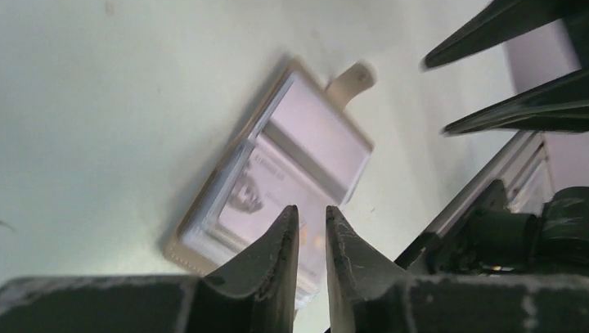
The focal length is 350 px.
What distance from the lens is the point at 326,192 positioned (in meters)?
0.255

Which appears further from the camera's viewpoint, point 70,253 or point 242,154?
point 242,154

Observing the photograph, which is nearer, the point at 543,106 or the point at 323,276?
the point at 543,106

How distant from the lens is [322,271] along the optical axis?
236mm

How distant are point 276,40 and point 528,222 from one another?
30.9 cm

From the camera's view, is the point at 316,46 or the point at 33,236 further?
the point at 316,46

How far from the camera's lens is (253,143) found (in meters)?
0.222

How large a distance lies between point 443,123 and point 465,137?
52 mm

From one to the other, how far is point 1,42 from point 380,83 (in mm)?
266

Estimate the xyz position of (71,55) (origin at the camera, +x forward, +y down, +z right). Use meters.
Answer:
(0.179, -0.055, -0.109)

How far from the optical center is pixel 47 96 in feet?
0.565

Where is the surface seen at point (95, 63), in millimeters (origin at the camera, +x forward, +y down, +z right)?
(185, -53, -101)

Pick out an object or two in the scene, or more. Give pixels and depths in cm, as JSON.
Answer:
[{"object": "card holder", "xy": [285, 163], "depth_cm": 23.4}]

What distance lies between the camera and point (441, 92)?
391 millimetres

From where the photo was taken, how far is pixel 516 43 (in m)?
0.565

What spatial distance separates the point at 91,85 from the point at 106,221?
69 mm

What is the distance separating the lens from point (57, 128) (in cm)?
17.3

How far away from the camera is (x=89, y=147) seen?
181mm
